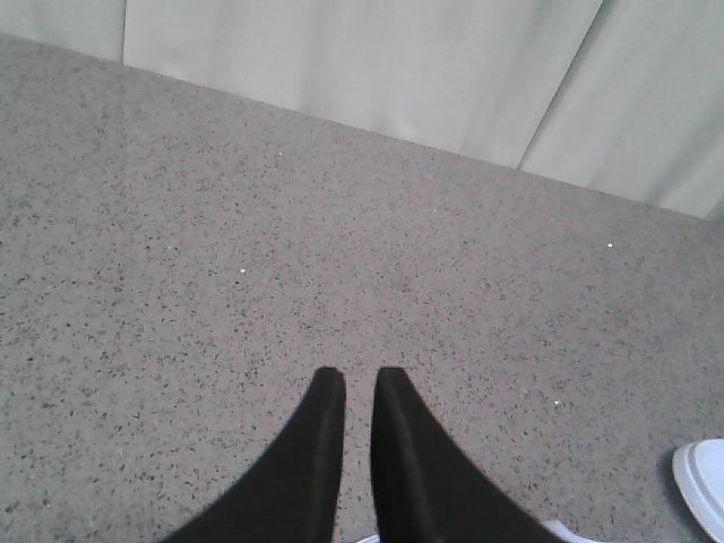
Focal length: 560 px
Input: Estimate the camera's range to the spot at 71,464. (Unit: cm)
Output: 27.6 cm.
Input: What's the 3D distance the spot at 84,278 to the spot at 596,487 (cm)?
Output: 35.0 cm.
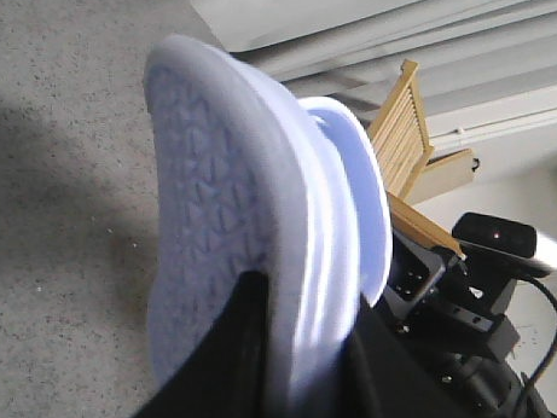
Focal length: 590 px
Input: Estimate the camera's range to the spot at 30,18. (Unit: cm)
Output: 42.9 cm.
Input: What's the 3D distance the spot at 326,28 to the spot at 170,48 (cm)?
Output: 76.9 cm.
